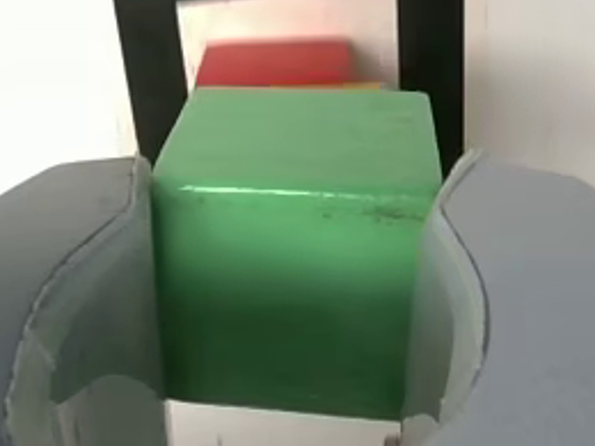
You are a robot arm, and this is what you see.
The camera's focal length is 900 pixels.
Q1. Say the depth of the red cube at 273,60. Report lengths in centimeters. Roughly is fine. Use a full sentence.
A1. Seen from the camera, the red cube at 273,60 lies at a depth of 25 cm.

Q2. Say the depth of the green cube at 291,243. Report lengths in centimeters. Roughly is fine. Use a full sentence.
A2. Seen from the camera, the green cube at 291,243 lies at a depth of 12 cm.

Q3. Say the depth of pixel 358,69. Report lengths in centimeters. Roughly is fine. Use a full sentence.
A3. Seen from the camera, pixel 358,69 lies at a depth of 26 cm.

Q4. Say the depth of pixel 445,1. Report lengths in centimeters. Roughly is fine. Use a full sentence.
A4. Seen from the camera, pixel 445,1 lies at a depth of 26 cm.

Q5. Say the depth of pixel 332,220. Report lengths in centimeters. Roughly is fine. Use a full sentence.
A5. Seen from the camera, pixel 332,220 lies at a depth of 12 cm.

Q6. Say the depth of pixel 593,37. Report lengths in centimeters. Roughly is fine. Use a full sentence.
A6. Seen from the camera, pixel 593,37 lies at a depth of 26 cm.

